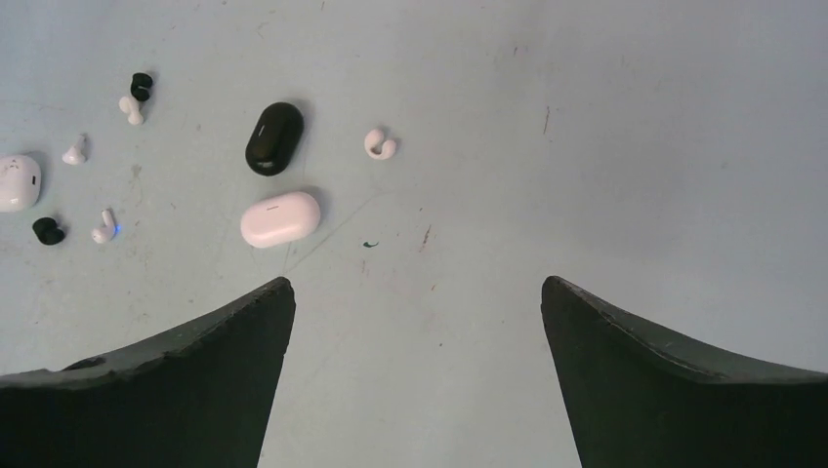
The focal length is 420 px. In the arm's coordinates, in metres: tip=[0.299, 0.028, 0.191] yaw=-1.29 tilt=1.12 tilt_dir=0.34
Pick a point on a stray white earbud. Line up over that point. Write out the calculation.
Stray white earbud: pixel (375, 136)
Spot straight below the gripper: (449, 312)
Offset right in the image ≈ -0.057 m
Offset up in the image ≈ 0.145 m
Image right, in the arm's axes = (cos(yaw), sin(yaw)) = (cos(-1.29), sin(-1.29)) = (0.277, -0.961)
Image up, in the arm's axes = (-sin(yaw), cos(yaw)) = (0.961, 0.277)
Move = offset right × image right + offset up × image up = -0.057 × (0.277, -0.961) + 0.145 × (0.961, 0.277) = (0.124, 0.095) m
Target = tip + move = (0.299, 0.028) + (0.124, 0.095) = (0.423, 0.123) m
Length of the move = √(0.124² + 0.095²) = 0.156 m
Lined up already (within 0.02 m)? 0.156 ≥ 0.02, so no
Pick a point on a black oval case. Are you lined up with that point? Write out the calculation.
Black oval case: pixel (280, 126)
Spot straight below the gripper: (449, 312)
Offset right in the image ≈ -0.136 m
Offset up in the image ≈ 0.156 m
Image right, in the arm's axes = (cos(yaw), sin(yaw)) = (cos(-1.29), sin(-1.29)) = (0.277, -0.961)
Image up, in the arm's axes = (-sin(yaw), cos(yaw)) = (0.961, 0.277)
Move = offset right × image right + offset up × image up = -0.136 × (0.277, -0.961) + 0.156 × (0.961, 0.277) = (0.112, 0.174) m
Target = tip + move = (0.299, 0.028) + (0.112, 0.174) = (0.411, 0.202) m
Length of the move = √(0.112² + 0.174²) = 0.207 m
Lined up (within 0.02 m)? 0.207 ≥ 0.02, so no
